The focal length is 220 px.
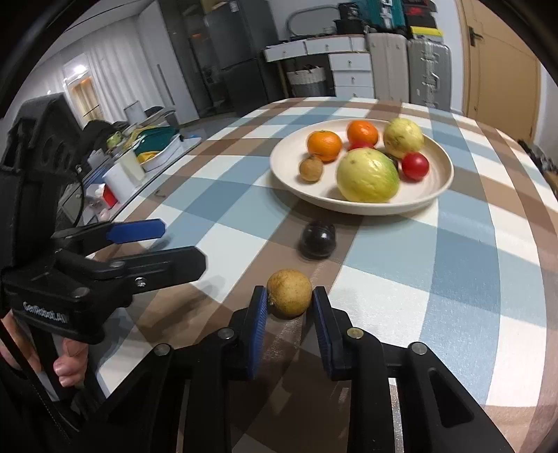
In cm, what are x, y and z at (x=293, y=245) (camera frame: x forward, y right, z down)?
(17.7, 0.3, 0.4)

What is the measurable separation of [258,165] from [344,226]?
6.47 inches

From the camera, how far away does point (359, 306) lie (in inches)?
5.17

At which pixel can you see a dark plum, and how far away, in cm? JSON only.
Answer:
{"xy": [318, 239], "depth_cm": 15.0}

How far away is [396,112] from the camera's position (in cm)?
36.4

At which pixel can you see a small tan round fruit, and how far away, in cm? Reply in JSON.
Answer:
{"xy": [289, 293], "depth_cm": 11.8}

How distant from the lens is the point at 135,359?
12.6 cm

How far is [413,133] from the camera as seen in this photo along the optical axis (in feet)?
0.629

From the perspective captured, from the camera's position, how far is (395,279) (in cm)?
13.8

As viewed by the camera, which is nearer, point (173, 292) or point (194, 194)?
point (173, 292)

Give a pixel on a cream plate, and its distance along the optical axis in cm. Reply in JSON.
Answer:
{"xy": [440, 190], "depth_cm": 14.6}

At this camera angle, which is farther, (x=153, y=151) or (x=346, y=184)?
(x=153, y=151)

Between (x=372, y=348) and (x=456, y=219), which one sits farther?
(x=456, y=219)

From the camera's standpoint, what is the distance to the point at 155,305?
161 mm

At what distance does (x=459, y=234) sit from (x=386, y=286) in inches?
3.66

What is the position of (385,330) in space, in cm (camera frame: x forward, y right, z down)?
(11.6, 6.0, 5.6)

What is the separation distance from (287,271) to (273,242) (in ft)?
0.191

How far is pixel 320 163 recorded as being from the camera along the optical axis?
21.1 centimetres

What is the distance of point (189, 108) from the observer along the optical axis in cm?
296.8

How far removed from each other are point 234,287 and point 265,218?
0.254 ft
